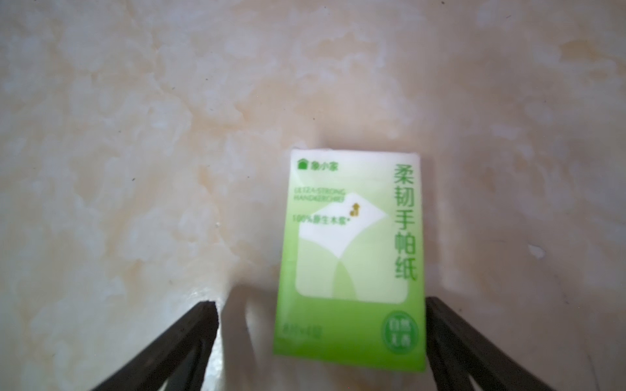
(1) Which way is the green packet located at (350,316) from the gripper, left or right?
Solution: Right
(2) Looking through the gripper camera, what's the vertical distance between the gripper's aim line and the green packet? No need to be exact.
Solution: Up: 2 cm
